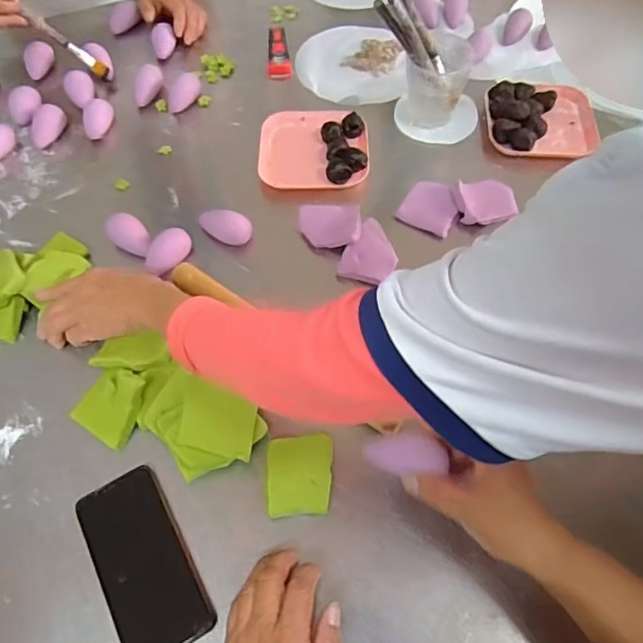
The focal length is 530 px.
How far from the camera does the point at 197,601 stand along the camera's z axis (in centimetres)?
44.8

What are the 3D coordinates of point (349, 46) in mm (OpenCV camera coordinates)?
(46, -454, 866)

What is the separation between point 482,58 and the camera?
847 mm

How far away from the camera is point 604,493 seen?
0.524 m

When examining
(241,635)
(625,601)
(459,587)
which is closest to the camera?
(625,601)

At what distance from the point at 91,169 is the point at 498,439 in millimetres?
680

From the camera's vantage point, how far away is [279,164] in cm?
71.9

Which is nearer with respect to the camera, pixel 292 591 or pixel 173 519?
pixel 292 591

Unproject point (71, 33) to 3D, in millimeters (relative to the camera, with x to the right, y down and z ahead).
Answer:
(-473, -543, 993)

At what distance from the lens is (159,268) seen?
62.0 cm

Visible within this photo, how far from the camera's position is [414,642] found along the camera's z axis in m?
0.433

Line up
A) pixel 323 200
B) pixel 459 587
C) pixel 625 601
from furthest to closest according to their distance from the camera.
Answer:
1. pixel 323 200
2. pixel 459 587
3. pixel 625 601

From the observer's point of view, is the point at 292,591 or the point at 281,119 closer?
the point at 292,591

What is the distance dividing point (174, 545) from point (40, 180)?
534mm

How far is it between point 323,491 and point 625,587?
0.242m

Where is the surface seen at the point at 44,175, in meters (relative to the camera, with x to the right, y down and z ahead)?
(-0.384, -0.202, 0.730)

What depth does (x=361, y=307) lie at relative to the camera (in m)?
0.305

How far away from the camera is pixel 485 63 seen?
83.8 centimetres

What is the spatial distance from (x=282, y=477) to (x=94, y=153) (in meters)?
0.552

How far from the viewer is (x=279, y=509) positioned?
1.548 ft

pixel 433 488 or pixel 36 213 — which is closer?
pixel 433 488

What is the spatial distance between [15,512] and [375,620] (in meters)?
0.346

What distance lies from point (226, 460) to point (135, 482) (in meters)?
0.094
